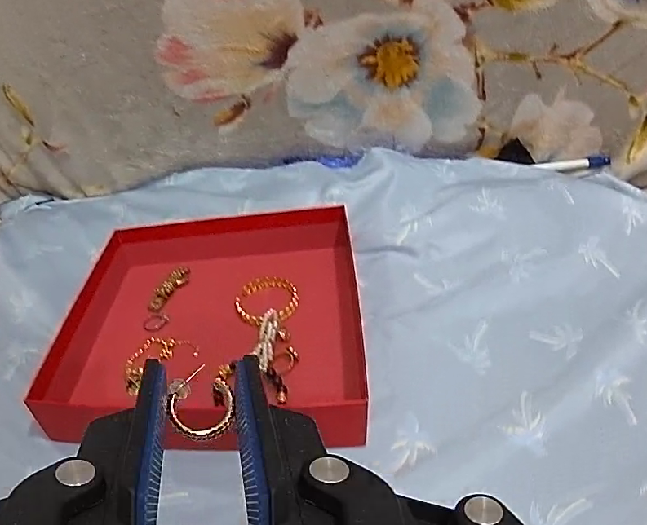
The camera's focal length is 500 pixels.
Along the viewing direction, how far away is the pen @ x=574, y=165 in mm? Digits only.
572
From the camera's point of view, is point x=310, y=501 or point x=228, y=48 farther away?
point x=228, y=48
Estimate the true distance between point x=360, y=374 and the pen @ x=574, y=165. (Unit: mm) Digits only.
413
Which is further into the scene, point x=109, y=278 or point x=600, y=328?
point x=109, y=278
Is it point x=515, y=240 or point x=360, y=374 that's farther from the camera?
point x=515, y=240
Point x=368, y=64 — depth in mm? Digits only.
525
